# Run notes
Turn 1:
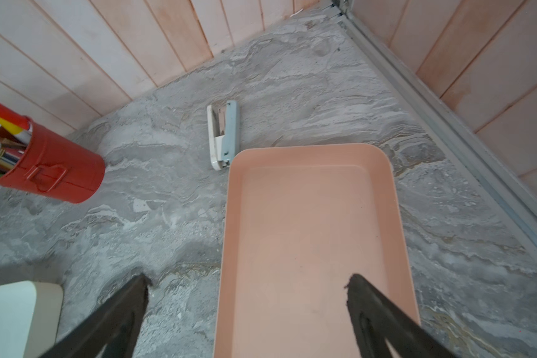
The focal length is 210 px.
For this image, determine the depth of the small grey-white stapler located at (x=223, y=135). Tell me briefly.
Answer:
Looks like 0.315 metres.
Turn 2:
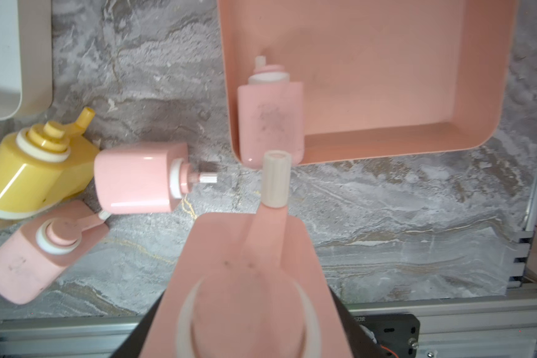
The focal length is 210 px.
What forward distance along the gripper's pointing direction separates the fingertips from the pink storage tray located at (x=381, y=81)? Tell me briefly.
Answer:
0.195 metres forward.
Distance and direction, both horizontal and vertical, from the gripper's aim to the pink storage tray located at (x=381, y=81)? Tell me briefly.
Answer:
Shift it 0.151 metres to the right and 0.065 metres up.
